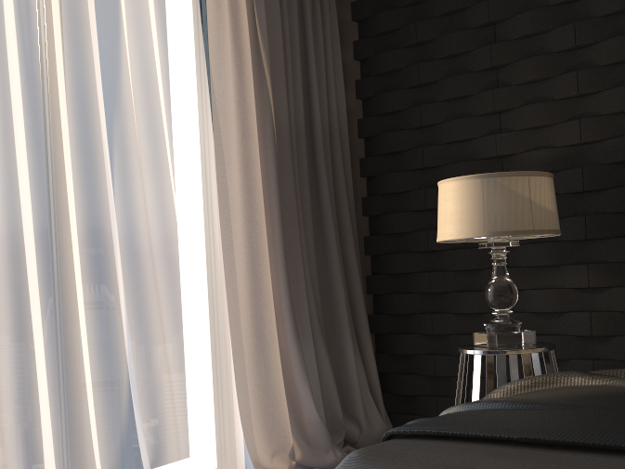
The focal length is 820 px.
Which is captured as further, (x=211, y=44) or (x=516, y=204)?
(x=211, y=44)

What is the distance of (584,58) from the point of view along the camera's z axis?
133 inches

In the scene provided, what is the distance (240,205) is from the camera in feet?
11.7

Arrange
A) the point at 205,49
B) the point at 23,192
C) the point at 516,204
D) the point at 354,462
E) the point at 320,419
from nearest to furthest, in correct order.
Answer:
the point at 354,462 → the point at 23,192 → the point at 516,204 → the point at 320,419 → the point at 205,49

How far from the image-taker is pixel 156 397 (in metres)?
3.11

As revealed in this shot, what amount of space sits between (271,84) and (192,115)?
0.49 metres

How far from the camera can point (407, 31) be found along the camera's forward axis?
398cm

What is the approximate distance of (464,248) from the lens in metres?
3.78

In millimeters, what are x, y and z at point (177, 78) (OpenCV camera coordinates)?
(-539, -626, 3338)

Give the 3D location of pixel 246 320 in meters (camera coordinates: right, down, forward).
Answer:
(-0.29, 0.38, 3.54)

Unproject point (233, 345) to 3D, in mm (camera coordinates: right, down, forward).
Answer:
(-336, 475, 3472)

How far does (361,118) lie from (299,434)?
161 cm

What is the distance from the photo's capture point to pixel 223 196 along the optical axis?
11.4 feet

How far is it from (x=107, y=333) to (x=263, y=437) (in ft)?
3.18

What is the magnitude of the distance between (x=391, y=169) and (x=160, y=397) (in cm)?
167

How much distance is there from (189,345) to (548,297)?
151 cm

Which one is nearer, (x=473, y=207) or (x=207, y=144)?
(x=473, y=207)

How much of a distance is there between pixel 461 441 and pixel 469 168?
2356 millimetres

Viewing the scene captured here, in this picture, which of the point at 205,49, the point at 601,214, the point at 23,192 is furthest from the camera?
the point at 205,49

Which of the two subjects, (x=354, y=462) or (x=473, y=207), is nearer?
(x=354, y=462)

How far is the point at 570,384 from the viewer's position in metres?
1.84

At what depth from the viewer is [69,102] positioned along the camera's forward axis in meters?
2.94

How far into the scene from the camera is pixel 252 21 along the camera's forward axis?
3700mm
